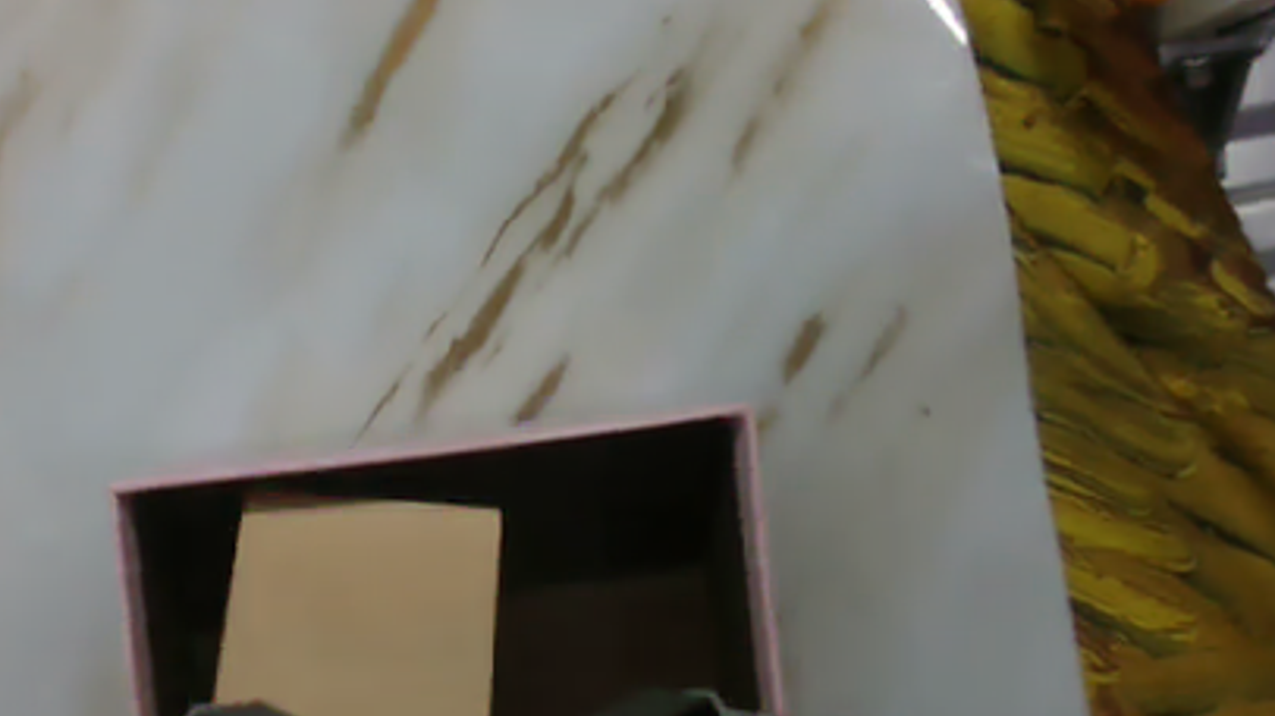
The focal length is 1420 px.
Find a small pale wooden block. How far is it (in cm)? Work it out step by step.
Position in the image: (359, 620)
Endpoints: (227, 622), (490, 637)
Size in pixels = √((490 − 227)² + (637 − 622)²) = 263 px
Actual size ≈ 5.8 cm
Depth = focal length × actual size / size in pixels = 1420 × 5.8 / 263 = 31.3 cm
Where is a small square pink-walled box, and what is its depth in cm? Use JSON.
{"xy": [639, 588], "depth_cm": 38.3}
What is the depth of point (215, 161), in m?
0.383
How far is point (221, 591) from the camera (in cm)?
37.7
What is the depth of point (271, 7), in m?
0.384
